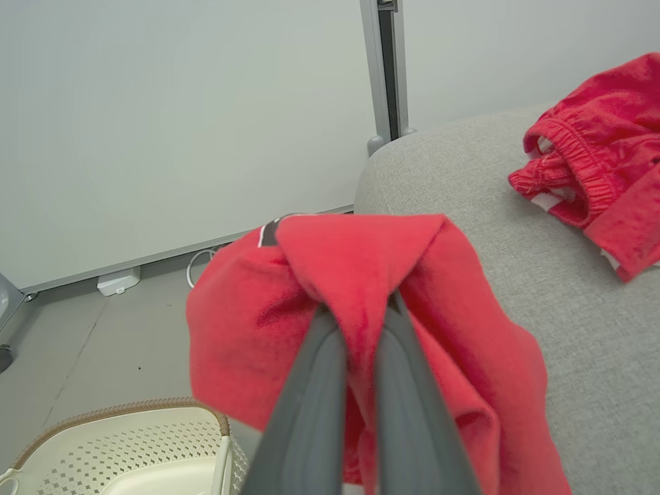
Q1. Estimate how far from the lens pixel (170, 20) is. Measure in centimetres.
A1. It's 56.4 centimetres away.

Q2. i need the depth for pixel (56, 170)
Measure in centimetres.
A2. Around 69.6 centimetres.

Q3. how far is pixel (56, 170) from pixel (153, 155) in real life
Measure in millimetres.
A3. Roughly 190 millimetres.

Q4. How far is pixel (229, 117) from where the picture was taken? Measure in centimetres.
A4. I'd say 67.4 centimetres.

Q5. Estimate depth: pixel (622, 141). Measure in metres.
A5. About 0.194 metres.

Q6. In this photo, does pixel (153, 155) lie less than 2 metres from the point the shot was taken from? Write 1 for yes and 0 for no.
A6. 1

